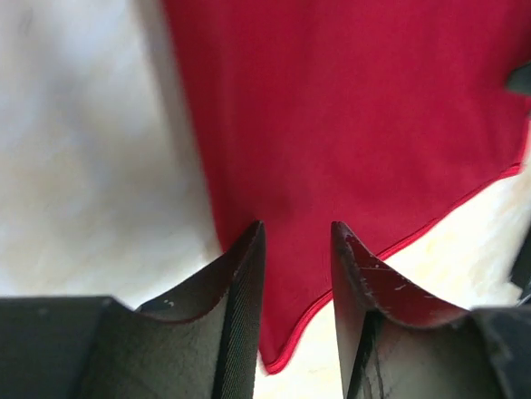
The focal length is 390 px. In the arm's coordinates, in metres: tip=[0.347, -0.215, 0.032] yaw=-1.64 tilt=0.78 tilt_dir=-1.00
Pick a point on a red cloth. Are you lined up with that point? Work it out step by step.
Red cloth: at (346, 61)
Spot straight below the gripper: (274, 215)
Offset right in the picture ≈ 0.035 m
Offset up in the picture ≈ 0.059 m
Picture right, in the arm's axes = (cos(yaw), sin(yaw)) = (cos(-1.64), sin(-1.64)) = (-0.069, -0.998)
Picture up, in the arm's axes = (-sin(yaw), cos(yaw)) = (0.998, -0.069)
Move = offset right * picture right + offset up * picture up = 0.035 * (-0.069, -0.998) + 0.059 * (0.998, -0.069) = (0.056, -0.039) m
Target = tip + move = (0.347, -0.215) + (0.056, -0.039) = (0.403, -0.254) m
Length of the move = sqrt(0.056^2 + (-0.039)^2) = 0.068 m
Lined up (within 0.02 m)? 0.068 >= 0.02, so no
